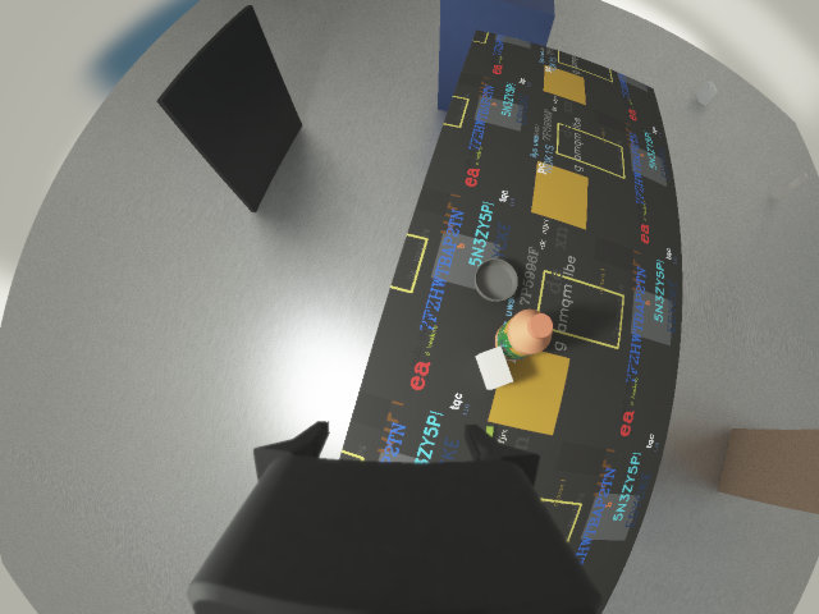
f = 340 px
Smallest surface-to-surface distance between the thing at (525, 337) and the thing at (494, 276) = 0.035 meters
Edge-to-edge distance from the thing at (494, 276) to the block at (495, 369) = 0.074 meters
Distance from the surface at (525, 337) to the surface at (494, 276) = 0.162 meters
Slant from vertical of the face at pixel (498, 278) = 90°
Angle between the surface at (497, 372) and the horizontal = 0°
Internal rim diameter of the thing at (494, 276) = 0.069 meters
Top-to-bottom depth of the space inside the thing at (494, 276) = 0.018 meters
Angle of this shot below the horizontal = 76°
